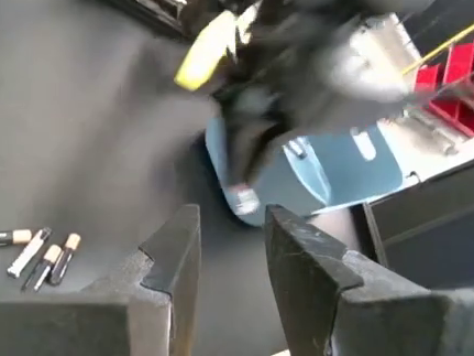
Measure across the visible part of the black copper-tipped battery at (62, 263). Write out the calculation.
Real span ≈ 4.3 cm
Edge pixels: (52, 284), (76, 235)
Apparent span = √((76 - 52)² + (284 - 235)²) = 55 px
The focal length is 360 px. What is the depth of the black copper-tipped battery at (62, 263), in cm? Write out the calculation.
Depth = focal length · real span / apparent span = 360 · 4.3 / 55 = 28.1 cm
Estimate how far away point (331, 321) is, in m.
0.062
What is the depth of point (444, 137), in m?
3.881
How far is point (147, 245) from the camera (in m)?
0.077
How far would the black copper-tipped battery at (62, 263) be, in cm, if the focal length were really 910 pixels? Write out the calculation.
Depth = focal length · real span / apparent span = 910 · 4.3 / 55 = 71.1 cm
